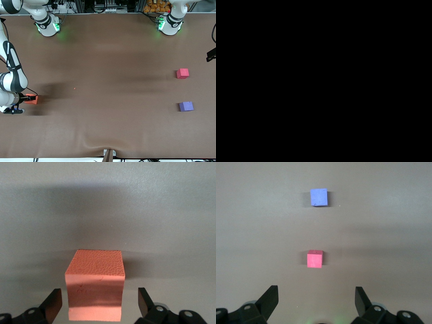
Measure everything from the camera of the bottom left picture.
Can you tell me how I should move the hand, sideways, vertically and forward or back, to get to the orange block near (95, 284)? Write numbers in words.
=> Zero centimetres to the left, two centimetres up and three centimetres back.
